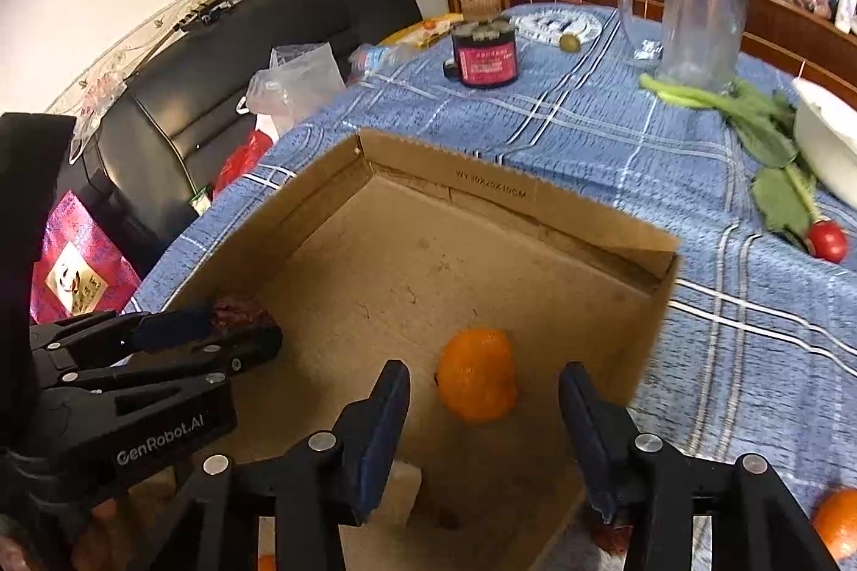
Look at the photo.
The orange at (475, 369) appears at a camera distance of 0.126 m.
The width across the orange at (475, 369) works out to 0.028 m.
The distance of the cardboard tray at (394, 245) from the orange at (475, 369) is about 0.105 m.
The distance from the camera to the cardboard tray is 0.207 m.
